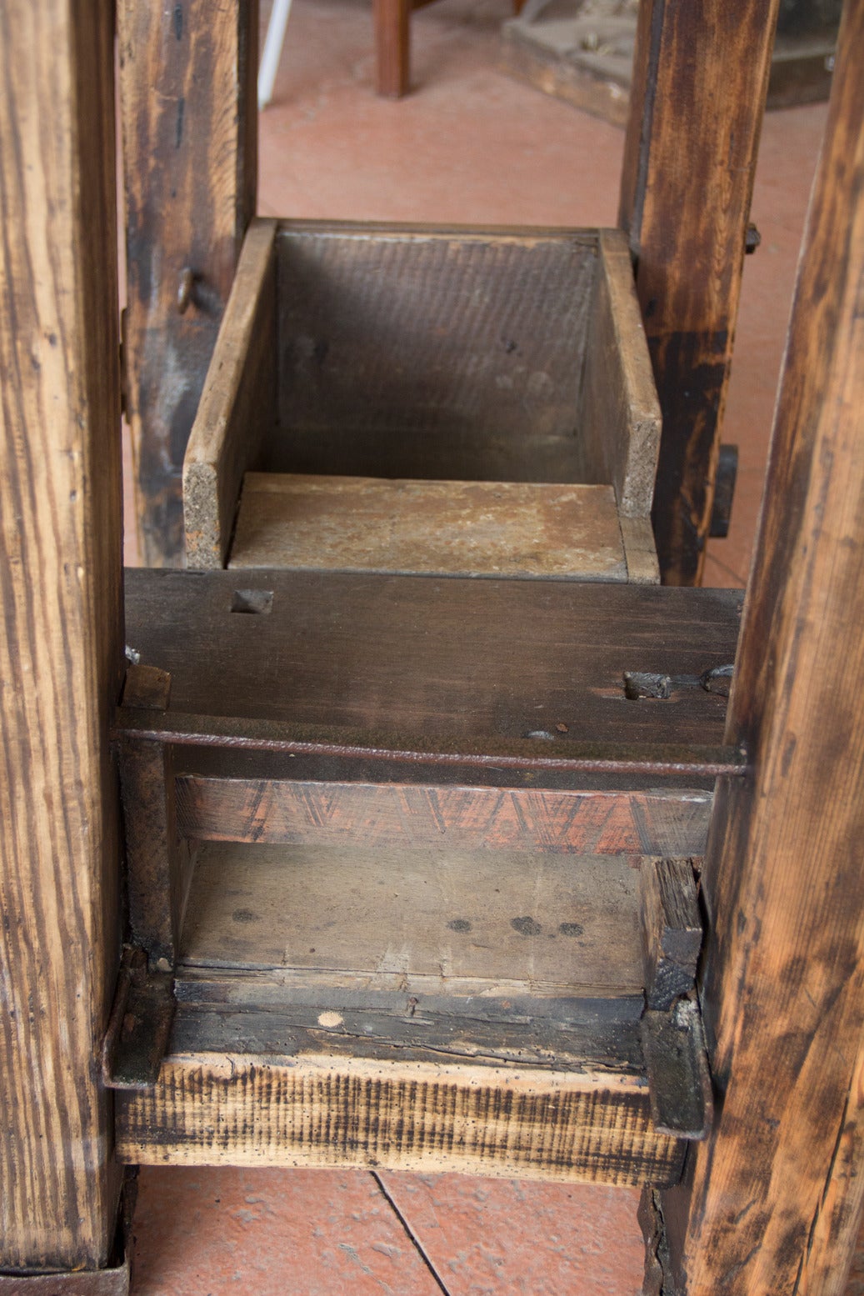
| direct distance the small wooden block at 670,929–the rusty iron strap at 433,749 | 0.22 m |
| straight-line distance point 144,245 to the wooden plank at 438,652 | 0.69 m |
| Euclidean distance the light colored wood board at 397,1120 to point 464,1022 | 0.09 m |
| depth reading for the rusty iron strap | 1.40 m |
